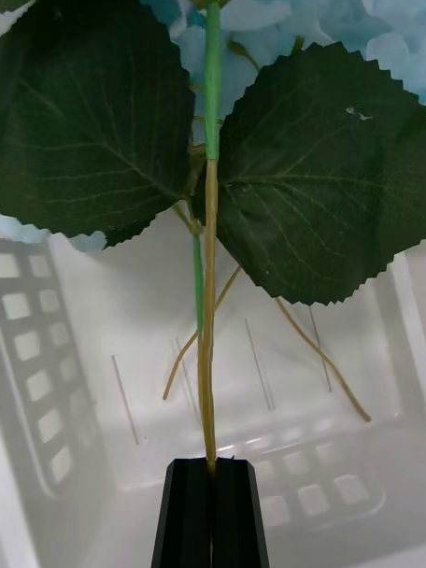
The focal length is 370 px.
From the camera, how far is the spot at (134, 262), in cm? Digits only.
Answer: 28.8
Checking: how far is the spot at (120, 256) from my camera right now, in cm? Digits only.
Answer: 28.7
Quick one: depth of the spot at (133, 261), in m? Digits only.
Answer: 0.288
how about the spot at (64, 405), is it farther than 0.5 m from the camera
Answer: Nope.
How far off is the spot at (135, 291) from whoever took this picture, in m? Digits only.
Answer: 0.288
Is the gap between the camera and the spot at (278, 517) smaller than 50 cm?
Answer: Yep.
